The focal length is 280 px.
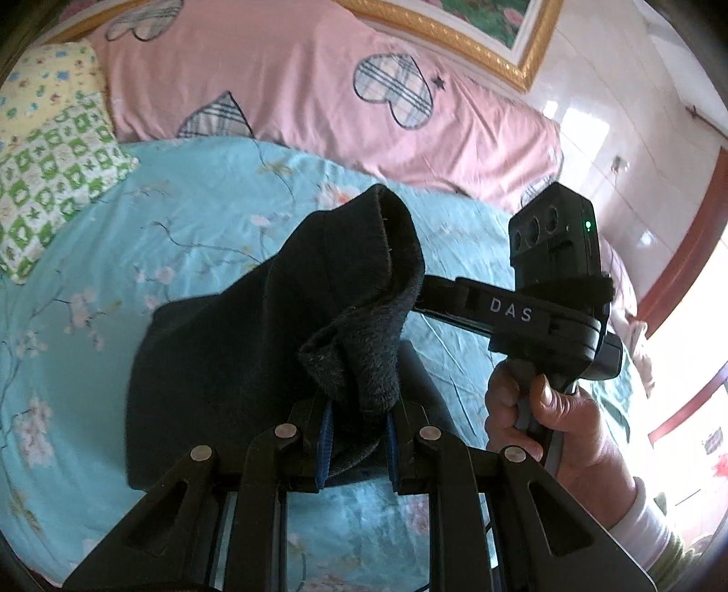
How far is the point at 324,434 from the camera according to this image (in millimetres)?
81

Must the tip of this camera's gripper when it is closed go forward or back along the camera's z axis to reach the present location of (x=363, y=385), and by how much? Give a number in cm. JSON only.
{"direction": "back", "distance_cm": 3.8}

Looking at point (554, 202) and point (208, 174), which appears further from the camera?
point (208, 174)

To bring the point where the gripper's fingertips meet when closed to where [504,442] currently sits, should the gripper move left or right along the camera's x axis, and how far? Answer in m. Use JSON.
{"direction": "right", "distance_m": 0.089}

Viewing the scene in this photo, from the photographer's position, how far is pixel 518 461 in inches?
2.37

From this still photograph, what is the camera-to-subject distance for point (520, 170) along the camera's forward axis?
651mm

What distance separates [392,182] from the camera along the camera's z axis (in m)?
0.590

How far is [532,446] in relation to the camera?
125 mm

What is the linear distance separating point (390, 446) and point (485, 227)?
25.20 inches

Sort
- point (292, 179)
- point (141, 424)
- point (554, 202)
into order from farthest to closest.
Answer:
point (292, 179)
point (141, 424)
point (554, 202)

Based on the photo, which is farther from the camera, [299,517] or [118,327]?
[118,327]

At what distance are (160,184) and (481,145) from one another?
73.1 cm

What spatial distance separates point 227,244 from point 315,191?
0.217 metres

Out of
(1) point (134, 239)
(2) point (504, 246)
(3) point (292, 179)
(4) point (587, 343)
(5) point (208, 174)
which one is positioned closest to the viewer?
(4) point (587, 343)

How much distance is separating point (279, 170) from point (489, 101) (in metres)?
0.592

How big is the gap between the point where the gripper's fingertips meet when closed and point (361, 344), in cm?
4.6

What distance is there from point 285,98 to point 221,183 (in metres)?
0.213

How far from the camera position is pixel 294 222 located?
1.375 ft

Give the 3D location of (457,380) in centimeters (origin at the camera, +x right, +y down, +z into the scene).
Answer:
(11.1, 8.2, 29.0)

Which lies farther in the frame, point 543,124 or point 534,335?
point 543,124

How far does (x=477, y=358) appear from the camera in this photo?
0.319 m

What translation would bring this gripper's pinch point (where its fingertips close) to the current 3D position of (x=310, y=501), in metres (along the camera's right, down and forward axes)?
(-0.037, 0.119, 0.050)

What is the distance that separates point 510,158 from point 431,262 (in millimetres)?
505

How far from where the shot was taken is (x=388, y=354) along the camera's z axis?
0.312 feet

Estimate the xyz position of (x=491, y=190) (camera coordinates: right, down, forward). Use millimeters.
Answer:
(373, -322, 670)

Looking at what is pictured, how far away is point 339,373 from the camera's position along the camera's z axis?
93 millimetres

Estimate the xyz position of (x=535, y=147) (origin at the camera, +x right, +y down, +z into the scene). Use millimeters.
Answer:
(542, -482, 625)
